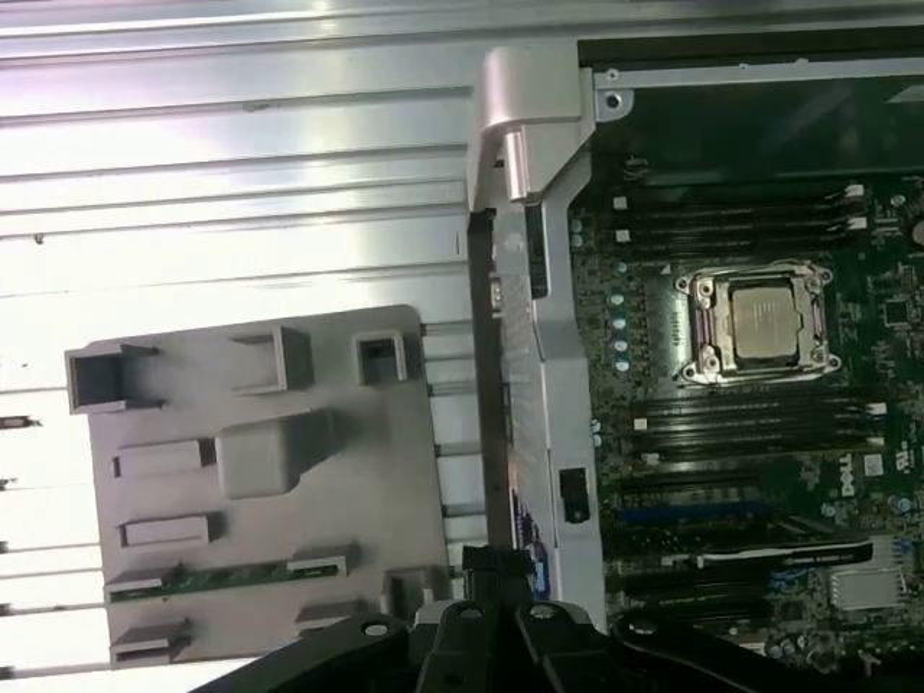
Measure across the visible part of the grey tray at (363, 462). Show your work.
Actual size ≈ 21.6 cm
Edges: (96, 507), (436, 466)
Apparent size = sqrt((436 - 96)^2 + (507 - 466)^2) = 342 px
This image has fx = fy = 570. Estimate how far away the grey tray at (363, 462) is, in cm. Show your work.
Depth = focal length * actual size / apparent size = 570 * 21.6 / 342 = 36.0 cm
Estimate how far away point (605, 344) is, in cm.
36.0
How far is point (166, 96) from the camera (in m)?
0.379
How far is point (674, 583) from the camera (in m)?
0.354
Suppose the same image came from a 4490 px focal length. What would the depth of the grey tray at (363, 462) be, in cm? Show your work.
Depth = focal length * actual size / apparent size = 4490 * 21.6 / 342 = 283.6 cm
